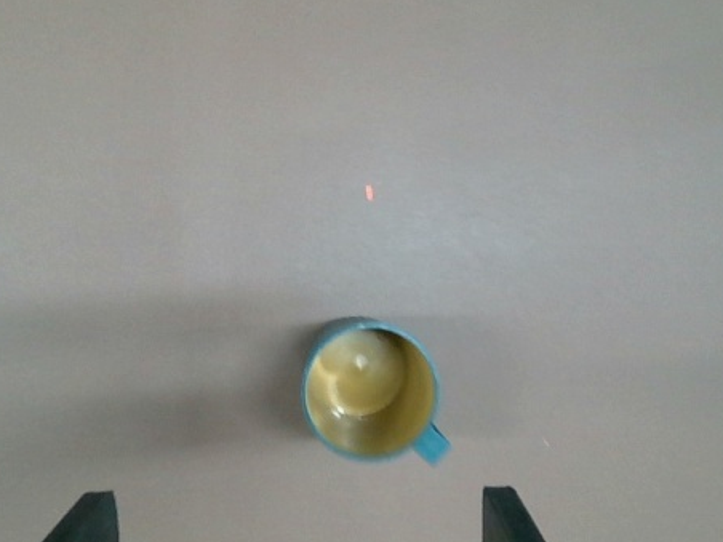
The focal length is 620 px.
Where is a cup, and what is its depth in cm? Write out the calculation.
Location: (371, 384)
Endpoints: (303, 384), (439, 393)
Span in the image = √((439 − 303)² + (393 − 384)²) = 136 px
Physical span ≈ 10.0 cm
Distance from the camera = focal length × physical span ÷ span in the image = 620 × 10.0 ÷ 136 = 45.6 cm
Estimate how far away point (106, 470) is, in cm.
44.8
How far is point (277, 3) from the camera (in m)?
0.45
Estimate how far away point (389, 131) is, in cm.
45.7
